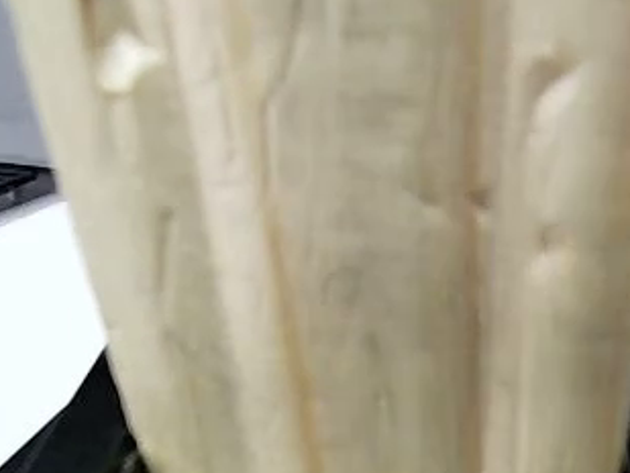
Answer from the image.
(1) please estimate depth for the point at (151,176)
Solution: 5.3 cm
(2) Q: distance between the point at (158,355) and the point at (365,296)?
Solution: 2.0 cm
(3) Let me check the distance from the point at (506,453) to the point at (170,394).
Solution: 3.1 cm
